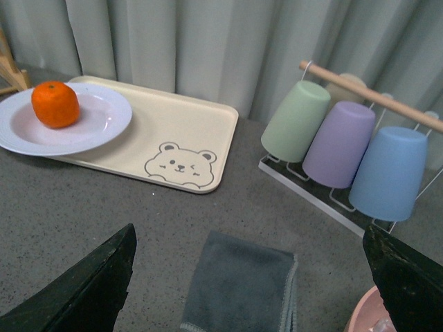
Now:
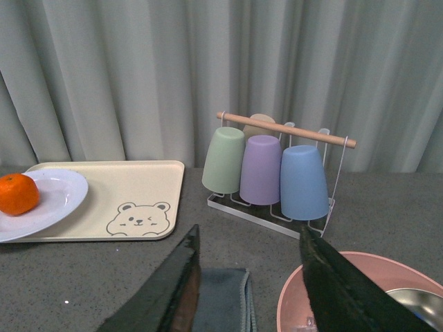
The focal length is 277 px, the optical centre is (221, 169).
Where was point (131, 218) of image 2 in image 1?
[172, 162]
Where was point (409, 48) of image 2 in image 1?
out of view
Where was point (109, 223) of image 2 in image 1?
[148, 160]
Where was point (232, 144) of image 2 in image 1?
[313, 105]
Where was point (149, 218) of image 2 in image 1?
[192, 167]
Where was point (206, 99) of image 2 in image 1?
[285, 42]
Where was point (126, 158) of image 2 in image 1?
[175, 91]
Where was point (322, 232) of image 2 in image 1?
[388, 233]
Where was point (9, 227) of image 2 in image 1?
[45, 139]
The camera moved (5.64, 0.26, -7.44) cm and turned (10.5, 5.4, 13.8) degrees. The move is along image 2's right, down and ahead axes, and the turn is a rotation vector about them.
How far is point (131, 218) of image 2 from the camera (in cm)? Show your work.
Same point in image 1: (172, 162)
Lens distortion: small
Without the rotation = (172, 162) rotated by (-10.5, -5.4, -13.8) degrees = (150, 229)
Disparity in x = 150 - 131 = 19 px
Pixels from centre = 150 - 221 = -71 px
Depth = (focal length * move right - pixels from centre * move ahead) / disparity = (277 * 5.64 - (-71) * (-7.44)) / 19 = (1562.28 - 528.24) / 19 = 1034.04 / 19 = 54.4 cm
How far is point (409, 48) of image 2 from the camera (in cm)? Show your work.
Same point in image 1: out of view, so can't triangulate
Depth ≈ 58.4 cm
